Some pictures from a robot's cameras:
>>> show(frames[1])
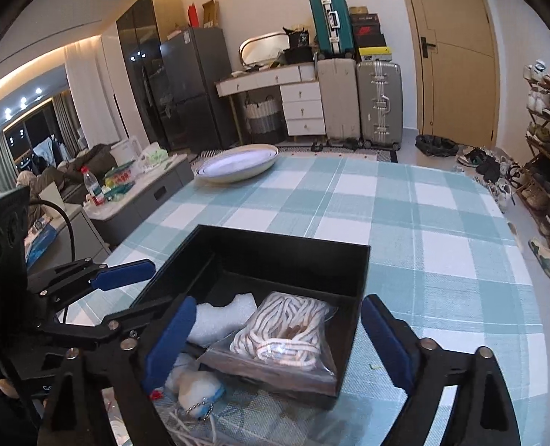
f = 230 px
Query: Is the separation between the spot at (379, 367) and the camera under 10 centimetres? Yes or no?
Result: No
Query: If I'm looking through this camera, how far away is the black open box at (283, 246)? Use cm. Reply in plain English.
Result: The black open box at (283, 246) sits about 20.4 centimetres away.
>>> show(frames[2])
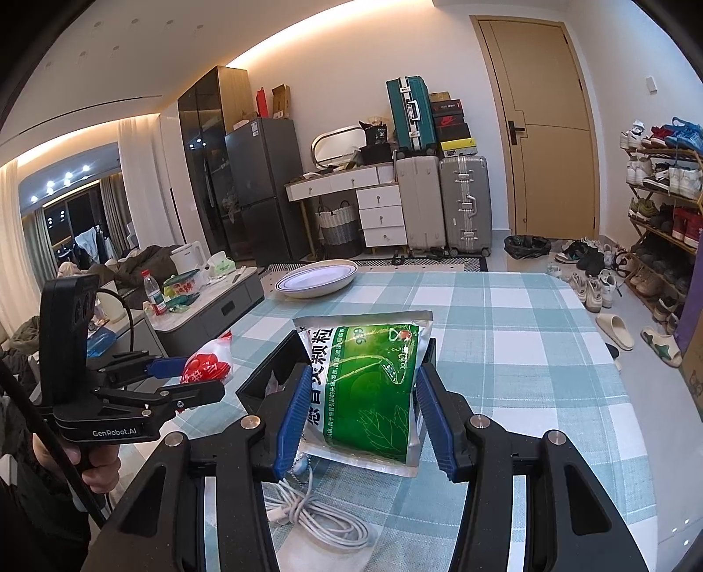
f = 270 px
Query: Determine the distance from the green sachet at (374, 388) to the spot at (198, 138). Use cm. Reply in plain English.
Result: Best guess: 340.4 centimetres.
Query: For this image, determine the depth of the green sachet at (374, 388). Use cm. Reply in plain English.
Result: Maybe 11.5 centimetres.
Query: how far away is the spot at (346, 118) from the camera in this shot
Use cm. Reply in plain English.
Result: The camera is 204.3 centimetres from the spot at (346, 118).
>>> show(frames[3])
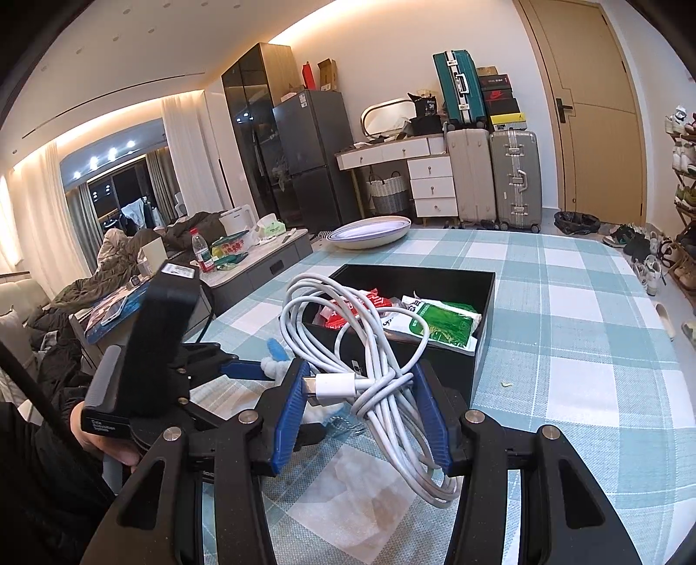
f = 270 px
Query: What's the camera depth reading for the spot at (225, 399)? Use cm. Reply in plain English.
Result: I'd estimate 26.1 centimetres.
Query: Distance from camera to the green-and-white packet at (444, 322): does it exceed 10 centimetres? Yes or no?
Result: Yes
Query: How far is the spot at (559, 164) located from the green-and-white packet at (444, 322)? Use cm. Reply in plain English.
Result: Roughly 238.7 centimetres.
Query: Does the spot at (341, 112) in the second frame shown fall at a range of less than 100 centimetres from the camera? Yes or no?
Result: No
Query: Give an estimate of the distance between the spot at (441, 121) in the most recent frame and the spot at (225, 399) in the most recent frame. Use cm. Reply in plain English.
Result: Looks like 215.6 centimetres.
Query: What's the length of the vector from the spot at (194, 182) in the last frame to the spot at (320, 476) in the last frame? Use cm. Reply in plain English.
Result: They're about 388.5 centimetres apart.
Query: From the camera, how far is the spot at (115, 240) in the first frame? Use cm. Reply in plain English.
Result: The depth is 80.5 centimetres.
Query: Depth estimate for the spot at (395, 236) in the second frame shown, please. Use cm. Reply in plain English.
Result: Estimated at 205.8 centimetres.
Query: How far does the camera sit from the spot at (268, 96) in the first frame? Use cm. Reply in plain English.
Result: Depth: 206.8 centimetres.
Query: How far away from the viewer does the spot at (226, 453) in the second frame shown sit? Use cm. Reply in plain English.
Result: The depth is 6.1 centimetres.
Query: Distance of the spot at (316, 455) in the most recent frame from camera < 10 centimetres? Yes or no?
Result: No
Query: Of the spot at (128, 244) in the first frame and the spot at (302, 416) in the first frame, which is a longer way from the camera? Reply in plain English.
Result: The spot at (128, 244) in the first frame is the farther one.
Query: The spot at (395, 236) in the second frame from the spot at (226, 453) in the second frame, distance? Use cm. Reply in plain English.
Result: They're about 209.6 centimetres apart.
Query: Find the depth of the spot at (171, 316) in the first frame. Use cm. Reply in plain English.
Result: The camera is 8.4 centimetres from the spot at (171, 316) in the first frame.
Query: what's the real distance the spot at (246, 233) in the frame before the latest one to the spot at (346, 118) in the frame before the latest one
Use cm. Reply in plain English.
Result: Just about 148.8 centimetres.
